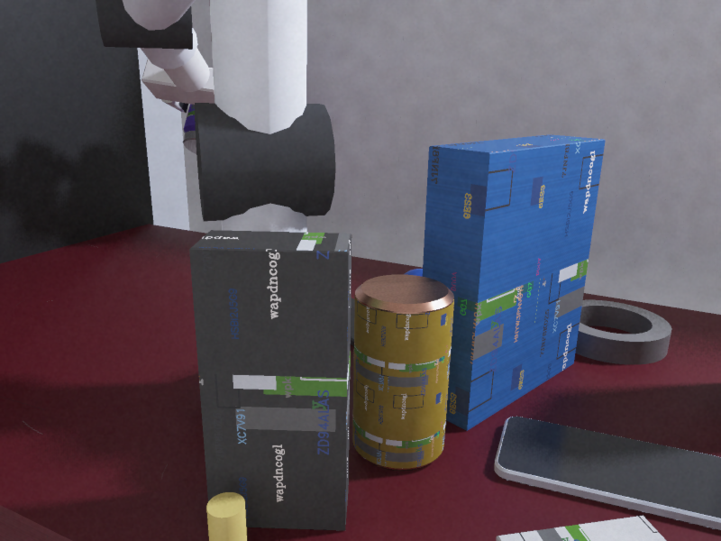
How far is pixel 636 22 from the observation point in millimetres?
754

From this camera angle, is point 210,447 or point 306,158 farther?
point 306,158

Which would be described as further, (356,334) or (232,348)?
(356,334)

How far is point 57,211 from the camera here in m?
0.895

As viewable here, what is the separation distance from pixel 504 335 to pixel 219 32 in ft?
0.971

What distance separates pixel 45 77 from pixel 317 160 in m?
0.643

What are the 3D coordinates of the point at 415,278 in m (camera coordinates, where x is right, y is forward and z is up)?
(0.039, 0.413, -0.005)

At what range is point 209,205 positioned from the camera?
1.310 ft

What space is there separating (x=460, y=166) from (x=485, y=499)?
0.219m

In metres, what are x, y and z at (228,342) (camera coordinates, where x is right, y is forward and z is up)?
(-0.070, 0.312, -0.038)

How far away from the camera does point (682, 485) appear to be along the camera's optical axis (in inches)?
14.98

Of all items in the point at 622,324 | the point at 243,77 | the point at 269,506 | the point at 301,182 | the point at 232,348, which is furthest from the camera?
the point at 622,324

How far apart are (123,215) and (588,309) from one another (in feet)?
2.498

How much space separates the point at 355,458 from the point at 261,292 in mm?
171

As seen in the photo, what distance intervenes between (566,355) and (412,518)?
25.3 cm

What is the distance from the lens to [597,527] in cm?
31.5

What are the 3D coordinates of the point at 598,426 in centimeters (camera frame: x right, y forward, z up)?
(18.5, 45.9, -12.2)

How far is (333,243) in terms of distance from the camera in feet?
1.014

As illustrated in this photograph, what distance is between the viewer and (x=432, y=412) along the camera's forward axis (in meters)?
0.391

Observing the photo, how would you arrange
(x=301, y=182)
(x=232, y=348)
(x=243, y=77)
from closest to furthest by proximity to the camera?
(x=232, y=348), (x=243, y=77), (x=301, y=182)

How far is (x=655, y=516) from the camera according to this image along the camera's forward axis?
0.365 m

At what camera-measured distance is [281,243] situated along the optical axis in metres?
0.307

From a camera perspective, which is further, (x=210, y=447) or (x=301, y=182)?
(x=301, y=182)
